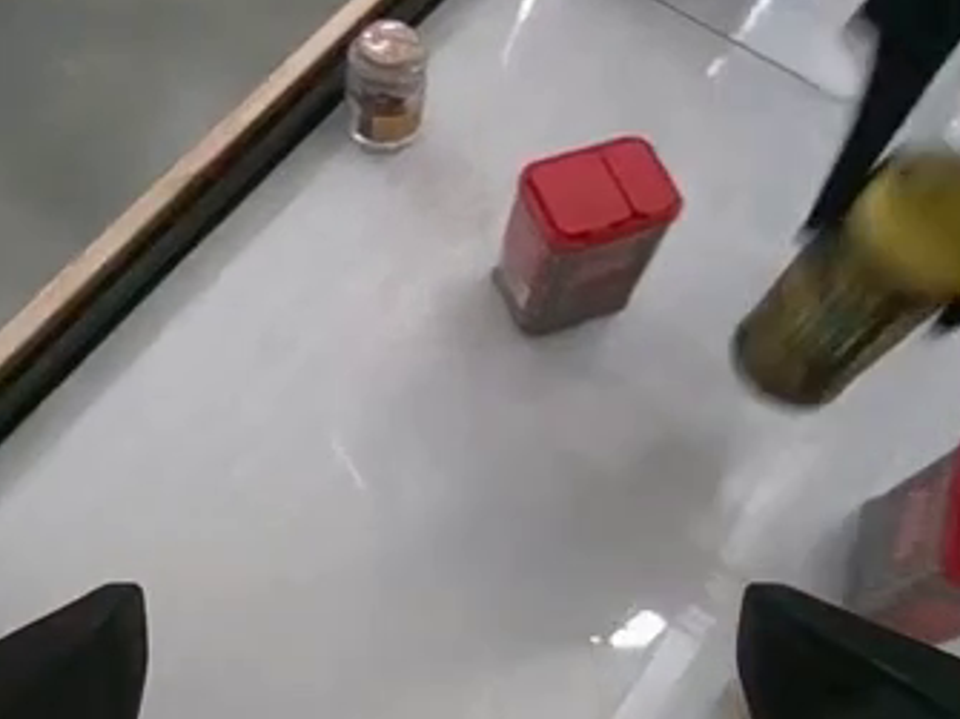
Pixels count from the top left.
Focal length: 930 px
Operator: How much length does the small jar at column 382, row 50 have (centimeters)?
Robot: 6.5
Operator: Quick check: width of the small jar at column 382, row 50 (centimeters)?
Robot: 4.0
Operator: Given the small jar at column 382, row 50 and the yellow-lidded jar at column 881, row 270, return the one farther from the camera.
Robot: small jar
